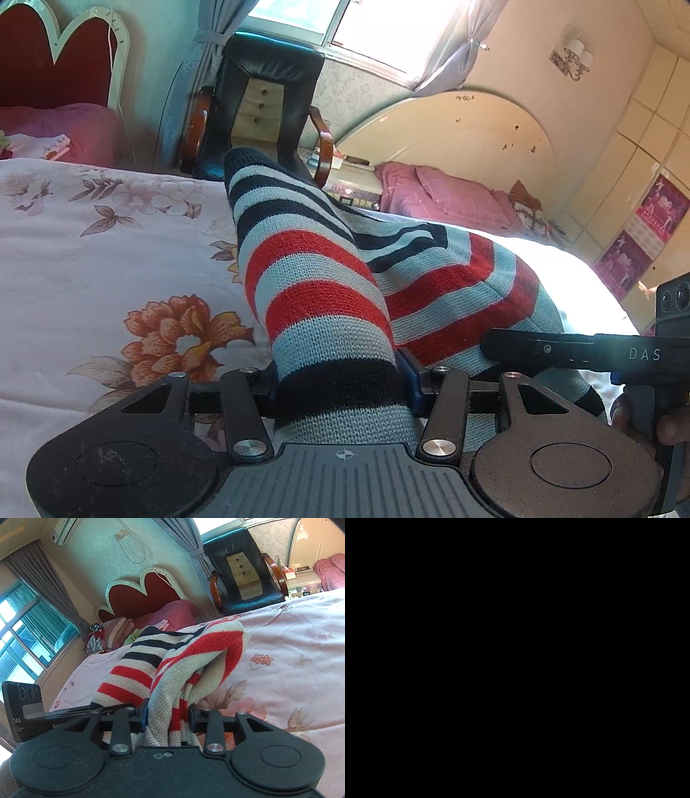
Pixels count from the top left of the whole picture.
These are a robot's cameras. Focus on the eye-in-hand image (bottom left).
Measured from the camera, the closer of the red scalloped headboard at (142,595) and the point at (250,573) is the point at (250,573).
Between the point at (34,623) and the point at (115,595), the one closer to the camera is the point at (115,595).
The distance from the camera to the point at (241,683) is 0.22 m.
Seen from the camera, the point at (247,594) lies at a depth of 1.04 m.
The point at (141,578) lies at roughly 1.57 m from the camera.
